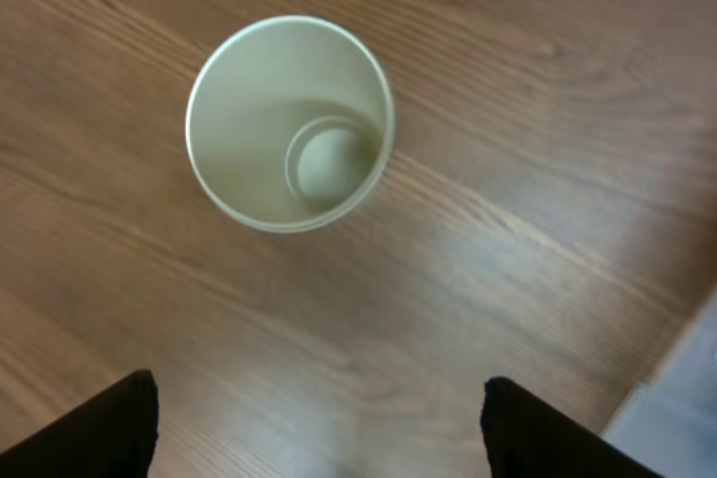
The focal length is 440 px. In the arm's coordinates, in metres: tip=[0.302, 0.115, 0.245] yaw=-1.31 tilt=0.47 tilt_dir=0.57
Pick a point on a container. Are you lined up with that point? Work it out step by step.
Container: at (710, 384)
Going straight down, the gripper lands at: (372, 279)
Error right in the image ≈ 0.238 m
Error up in the image ≈ -0.069 m
Image right, in the arm's axes = (cos(yaw), sin(yaw)) = (cos(-1.31), sin(-1.31)) = (0.258, -0.966)
Image up, in the arm's axes = (-sin(yaw), cos(yaw)) = (0.966, 0.258)
Move = error right * image right + error up * image up = 0.238 * (0.258, -0.966) + (-0.069) * (0.966, 0.258) = (-0.005, -0.248) m
Goal = tip + move = (0.302, 0.115) + (-0.005, -0.248) = (0.297, -0.133) m
Distance to move = sqrt((-0.005)^2 + (-0.248)^2) = 0.248 m
Lined up (within 0.02 m)? 0.248 >= 0.02, so no
